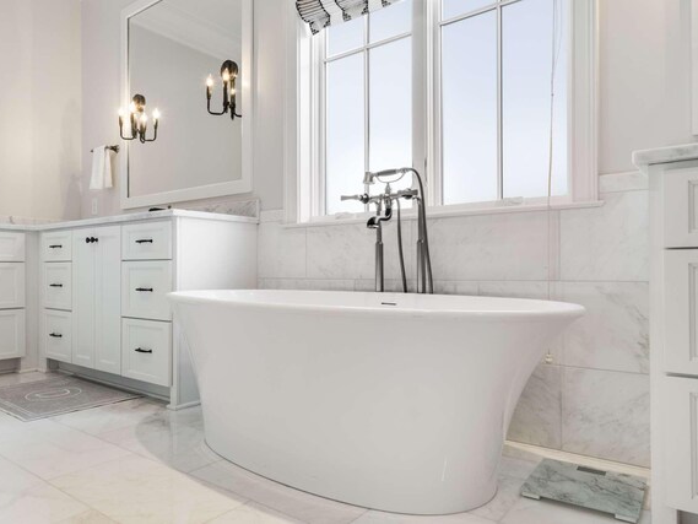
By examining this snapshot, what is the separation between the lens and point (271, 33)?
2754 mm

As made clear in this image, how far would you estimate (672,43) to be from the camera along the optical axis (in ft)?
5.33

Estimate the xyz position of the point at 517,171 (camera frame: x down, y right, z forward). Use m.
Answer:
(-0.39, 0.72, 2.14)

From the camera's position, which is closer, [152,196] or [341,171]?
[341,171]

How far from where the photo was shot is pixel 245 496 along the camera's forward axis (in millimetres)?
1466

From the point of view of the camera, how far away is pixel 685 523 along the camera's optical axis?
1.24 metres

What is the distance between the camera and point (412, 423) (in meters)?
1.32

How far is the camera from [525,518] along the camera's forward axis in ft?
4.41

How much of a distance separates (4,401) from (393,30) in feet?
8.78

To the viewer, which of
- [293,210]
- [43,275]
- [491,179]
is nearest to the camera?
[491,179]

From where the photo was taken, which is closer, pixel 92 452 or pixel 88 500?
pixel 88 500

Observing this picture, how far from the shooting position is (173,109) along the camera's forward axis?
3256 mm

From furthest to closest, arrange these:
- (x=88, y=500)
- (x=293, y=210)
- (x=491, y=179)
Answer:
(x=293, y=210) > (x=491, y=179) > (x=88, y=500)

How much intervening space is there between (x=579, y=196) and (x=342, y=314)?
102cm

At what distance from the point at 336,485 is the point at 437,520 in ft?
0.96

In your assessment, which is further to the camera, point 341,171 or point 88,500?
point 341,171

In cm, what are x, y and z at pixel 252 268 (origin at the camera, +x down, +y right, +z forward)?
(3, -54, 275)

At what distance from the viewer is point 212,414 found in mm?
1811

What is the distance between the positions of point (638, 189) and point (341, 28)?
1774 millimetres

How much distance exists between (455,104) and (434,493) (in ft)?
5.46

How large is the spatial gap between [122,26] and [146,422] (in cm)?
289

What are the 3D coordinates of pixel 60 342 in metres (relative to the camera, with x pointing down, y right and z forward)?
(0.50, -1.77, 3.04)

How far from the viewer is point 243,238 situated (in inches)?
106
